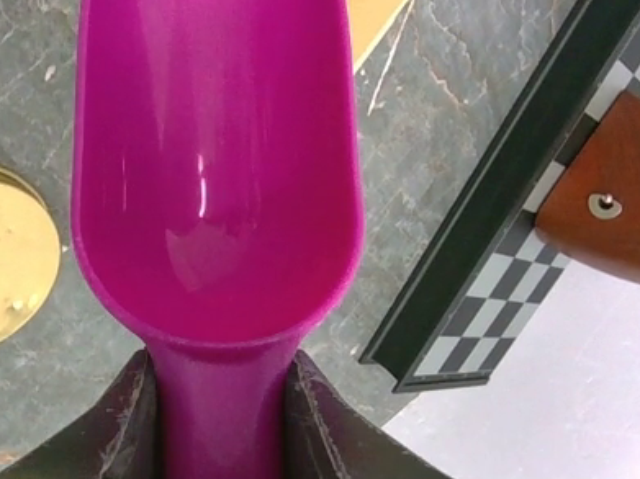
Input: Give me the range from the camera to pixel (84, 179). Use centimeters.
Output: 13.9 cm
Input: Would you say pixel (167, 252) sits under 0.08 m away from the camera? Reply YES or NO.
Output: NO
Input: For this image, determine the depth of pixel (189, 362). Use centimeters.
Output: 12.2 cm
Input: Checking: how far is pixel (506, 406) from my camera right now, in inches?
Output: 26.5 in
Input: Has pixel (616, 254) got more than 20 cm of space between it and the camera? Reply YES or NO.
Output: YES
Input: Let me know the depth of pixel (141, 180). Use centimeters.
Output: 14.9 cm
